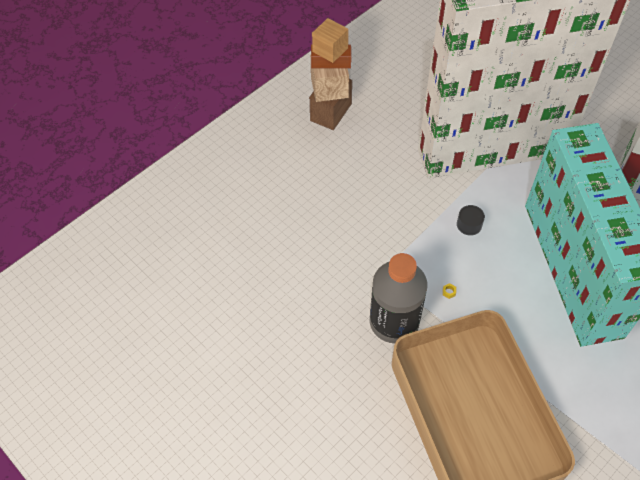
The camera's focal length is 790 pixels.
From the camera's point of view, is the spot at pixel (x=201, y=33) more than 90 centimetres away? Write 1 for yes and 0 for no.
1
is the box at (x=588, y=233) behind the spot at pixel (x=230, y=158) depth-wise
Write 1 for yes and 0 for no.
0
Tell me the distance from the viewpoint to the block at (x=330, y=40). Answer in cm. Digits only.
101.9
